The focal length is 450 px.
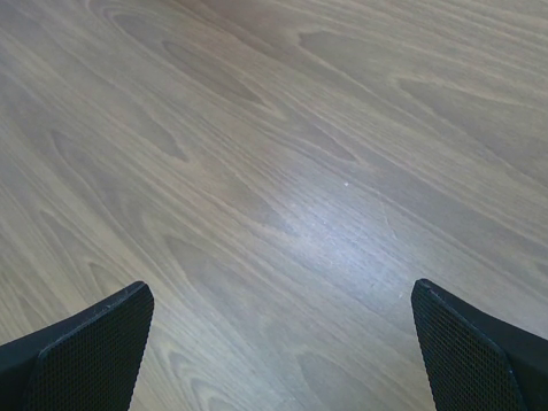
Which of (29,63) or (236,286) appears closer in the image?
(236,286)

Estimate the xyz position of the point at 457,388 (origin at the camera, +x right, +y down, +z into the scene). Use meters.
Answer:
(0.044, 0.044, 0.104)

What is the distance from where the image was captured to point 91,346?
0.107 metres

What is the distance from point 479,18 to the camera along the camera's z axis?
346 mm

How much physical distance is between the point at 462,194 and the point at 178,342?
0.789ft

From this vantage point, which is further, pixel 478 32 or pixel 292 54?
pixel 292 54

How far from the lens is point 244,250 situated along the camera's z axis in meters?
0.358

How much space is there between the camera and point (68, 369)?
97 millimetres

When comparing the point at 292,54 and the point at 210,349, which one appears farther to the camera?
the point at 292,54

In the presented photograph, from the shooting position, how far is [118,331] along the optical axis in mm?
123

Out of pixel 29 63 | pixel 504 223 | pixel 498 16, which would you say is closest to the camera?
pixel 504 223

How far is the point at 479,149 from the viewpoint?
310mm

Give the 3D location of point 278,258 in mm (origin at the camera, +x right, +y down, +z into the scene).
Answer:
(4, 41, 344)

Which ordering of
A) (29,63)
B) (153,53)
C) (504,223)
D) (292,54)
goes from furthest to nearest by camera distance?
(29,63)
(153,53)
(292,54)
(504,223)

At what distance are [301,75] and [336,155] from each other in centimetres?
8.8

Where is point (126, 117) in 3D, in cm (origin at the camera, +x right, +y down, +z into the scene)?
(-14.8, -8.8, 46.7)

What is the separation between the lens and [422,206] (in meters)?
0.313

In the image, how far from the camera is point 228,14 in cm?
46.0

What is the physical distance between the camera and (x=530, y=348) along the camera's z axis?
0.084 metres

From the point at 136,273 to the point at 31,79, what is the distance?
0.315 metres

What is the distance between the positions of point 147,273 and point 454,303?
0.316 meters

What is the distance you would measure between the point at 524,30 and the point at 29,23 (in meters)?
0.578

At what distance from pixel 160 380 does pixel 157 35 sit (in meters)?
0.349
